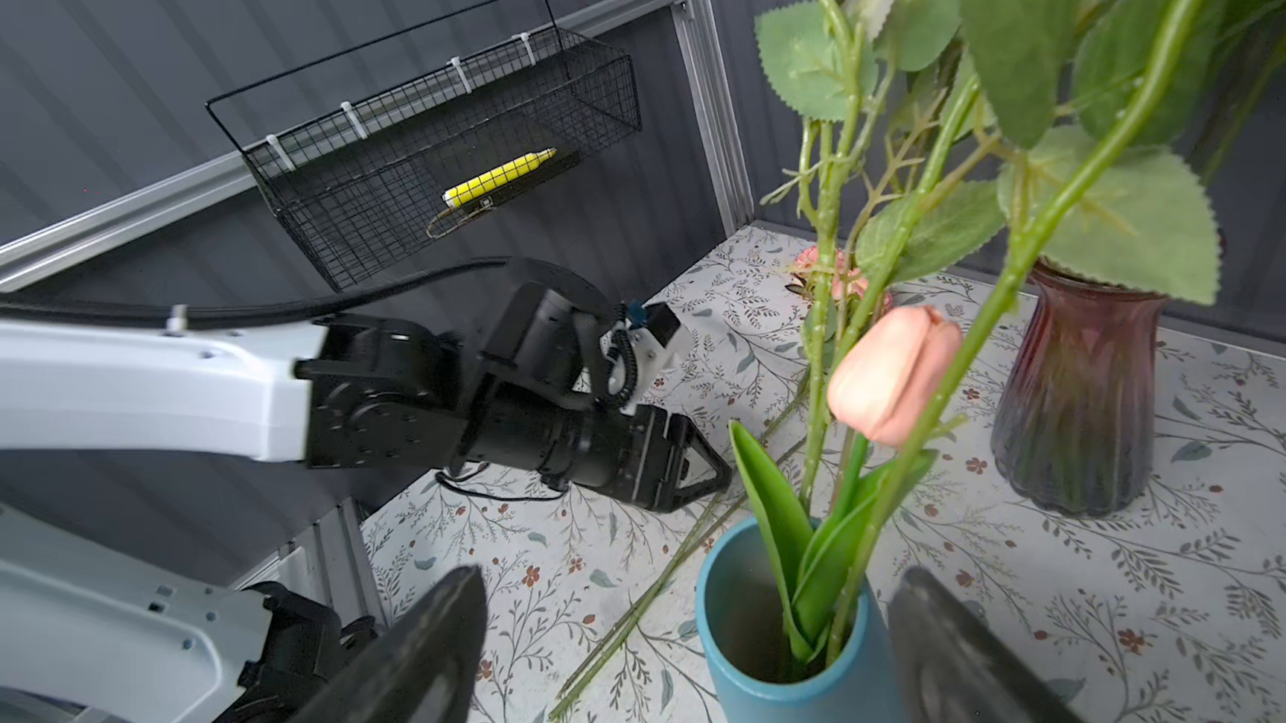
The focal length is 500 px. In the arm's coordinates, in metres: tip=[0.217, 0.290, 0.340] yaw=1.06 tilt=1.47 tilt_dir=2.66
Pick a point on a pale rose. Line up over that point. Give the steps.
Pale rose: at (886, 378)
Where the gripper would land: below the image
Gap right in the image ~ 0.057 m
Gap up in the image ~ 0.073 m
Image right, in the arm's axes = (cos(yaw), sin(yaw)) = (cos(1.06), sin(1.06)) = (0.489, 0.872)
Image up, in the arm's axes = (-sin(yaw), cos(yaw)) = (-0.872, 0.489)
Move = gap right * image right + gap up * image up = 0.057 * (0.489, 0.872) + 0.073 * (-0.872, 0.489) = (-0.036, 0.085) m
Target = tip + move = (0.217, 0.290) + (-0.036, 0.085) = (0.181, 0.375) m
Distance to move = sqrt((-0.036)**2 + 0.085**2) = 0.092 m
Lined up already (within 0.02 m)? 0.092 >= 0.02, so no
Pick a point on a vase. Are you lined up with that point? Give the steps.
Vase: at (1074, 409)
Where the gripper would land: below the image
Gap right in the image ~ 0.209 m
Gap up in the image ~ 0.201 m
Image right, in the arm's axes = (cos(yaw), sin(yaw)) = (cos(1.06), sin(1.06)) = (0.489, 0.872)
Image up, in the arm's axes = (-sin(yaw), cos(yaw)) = (-0.872, 0.489)
Move = gap right * image right + gap up * image up = 0.209 * (0.489, 0.872) + 0.201 * (-0.872, 0.489) = (-0.073, 0.281) m
Target = tip + move = (0.217, 0.290) + (-0.073, 0.281) = (0.144, 0.571) m
Distance to move = sqrt((-0.073)**2 + 0.281**2) = 0.290 m
Lined up (within 0.02 m)? 0.290 >= 0.02, so no
